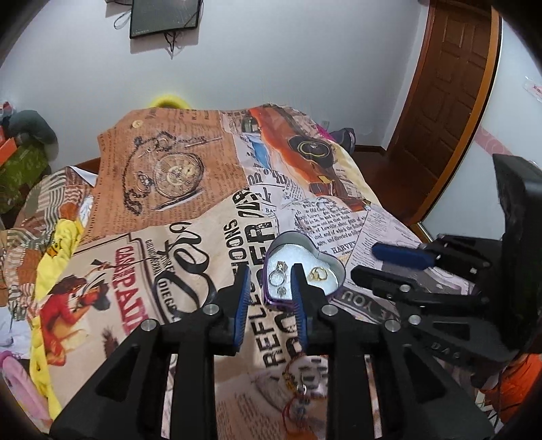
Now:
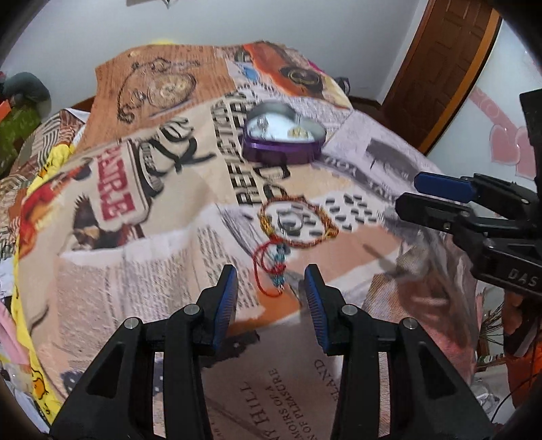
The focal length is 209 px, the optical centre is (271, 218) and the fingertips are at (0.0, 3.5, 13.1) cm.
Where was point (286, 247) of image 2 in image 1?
[307, 399]
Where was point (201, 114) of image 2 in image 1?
[214, 233]
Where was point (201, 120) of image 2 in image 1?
[215, 245]
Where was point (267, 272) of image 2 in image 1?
[292, 421]
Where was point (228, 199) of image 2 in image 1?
[256, 364]
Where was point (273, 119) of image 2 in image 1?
[292, 255]
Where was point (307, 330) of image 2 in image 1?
out of view
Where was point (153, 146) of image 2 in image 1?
[170, 280]
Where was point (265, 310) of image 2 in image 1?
out of view
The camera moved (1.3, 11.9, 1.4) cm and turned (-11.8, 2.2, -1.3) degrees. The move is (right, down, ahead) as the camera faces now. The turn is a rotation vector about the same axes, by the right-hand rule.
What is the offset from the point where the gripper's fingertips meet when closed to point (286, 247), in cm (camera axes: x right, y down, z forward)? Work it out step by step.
In image 1: (307, 399)
Lens distortion: too large to triangulate
Depth by eye ≈ 15.9 cm
Right of the camera = (x − centre x) × depth ÷ focal length = (286 − 271) × 15.9 ÷ 209 = 1.1 cm
Down from the camera = (y − centre y) × depth ÷ focal length = (247 − 218) × 15.9 ÷ 209 = 2.2 cm
From the fingertips = (right, down, depth) − fingertips = (1.1, 2.2, 15.9) − (0.0, 3.5, 13.1) = (1.1, -1.3, 2.8) cm
Between the fingers? no
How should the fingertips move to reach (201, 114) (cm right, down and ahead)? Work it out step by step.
In image 1: (214, 233)
Lens distortion: too large to triangulate
Depth by eye ≈ 27.3 cm
Right of the camera ≈ -10.5 cm
Down from the camera ≈ -15.5 cm
From the fingertips = (right, down, depth) − fingertips = (-10.5, -15.5, 27.3) − (0.0, 3.5, 13.1) = (-10.5, -19.0, 14.2) cm
Between the fingers? no
